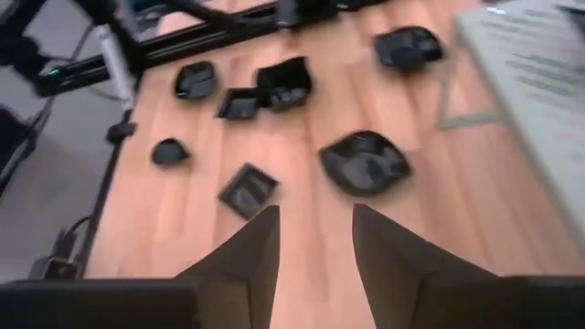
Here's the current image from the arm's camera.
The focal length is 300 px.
the wavy plate grasp width ... 8 centimetres.
range to the wavy plate ... 34 centimetres.
